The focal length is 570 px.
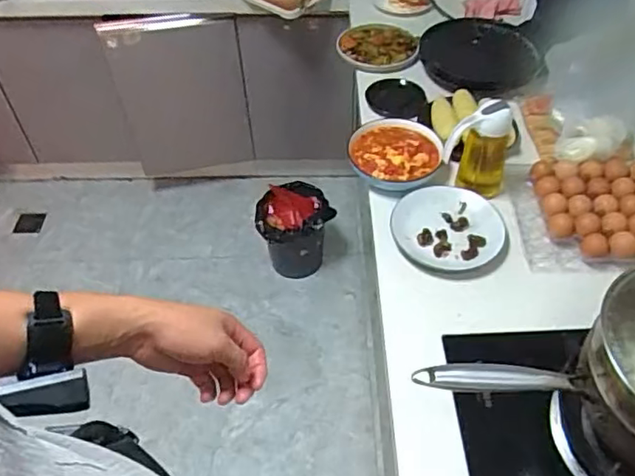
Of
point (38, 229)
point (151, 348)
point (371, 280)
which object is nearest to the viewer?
point (151, 348)

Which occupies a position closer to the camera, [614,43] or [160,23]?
[614,43]

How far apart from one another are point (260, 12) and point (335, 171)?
2.806ft

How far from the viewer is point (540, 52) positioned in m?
1.45

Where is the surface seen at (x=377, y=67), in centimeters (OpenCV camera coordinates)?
(16.3, -46.1, 152.7)

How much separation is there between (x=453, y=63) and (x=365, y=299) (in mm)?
999

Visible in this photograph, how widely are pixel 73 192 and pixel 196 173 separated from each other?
1.921ft

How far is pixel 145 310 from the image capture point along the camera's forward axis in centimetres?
56.3

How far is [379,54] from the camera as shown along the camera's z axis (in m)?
1.54

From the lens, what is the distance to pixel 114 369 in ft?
6.11

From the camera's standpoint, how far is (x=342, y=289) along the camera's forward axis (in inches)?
87.51

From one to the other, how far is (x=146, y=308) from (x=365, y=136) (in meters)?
0.80

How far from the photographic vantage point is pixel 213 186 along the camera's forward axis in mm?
2621

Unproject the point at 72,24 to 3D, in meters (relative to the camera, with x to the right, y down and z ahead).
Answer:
(-0.889, -0.777, 2.076)

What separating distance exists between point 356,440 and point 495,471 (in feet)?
3.27

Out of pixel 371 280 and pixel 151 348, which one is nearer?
pixel 151 348

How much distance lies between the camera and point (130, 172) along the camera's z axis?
265.2 centimetres

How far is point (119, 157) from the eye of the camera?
2598mm

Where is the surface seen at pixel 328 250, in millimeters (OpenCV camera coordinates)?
(44, 50, 2359)

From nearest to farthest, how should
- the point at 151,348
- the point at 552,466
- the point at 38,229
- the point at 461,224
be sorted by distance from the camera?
the point at 151,348, the point at 552,466, the point at 461,224, the point at 38,229

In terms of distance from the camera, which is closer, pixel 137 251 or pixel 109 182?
pixel 137 251

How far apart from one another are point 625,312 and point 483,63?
1.00 m

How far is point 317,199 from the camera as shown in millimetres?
2137
